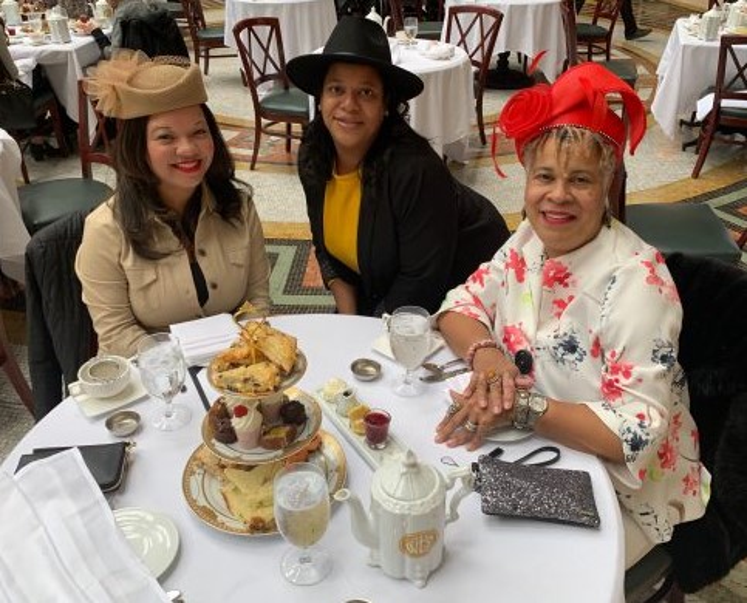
How far off is the point at x=565, y=275 from whoever took this picture? Answer in metres. Roughly is fine.
around 2.1 m

What's the z-distance of the black wide-brim hat @ x=354, y=51 from the camera? Answer in metres. Roughly is fine.
around 2.6 m

Depth to the red hat with bow @ x=576, y=109, please. Answer in metres. Roughly is fine.
around 2.0 m

closer one? the teapot @ x=407, y=515 / the woman wearing black hat @ x=381, y=184
the teapot

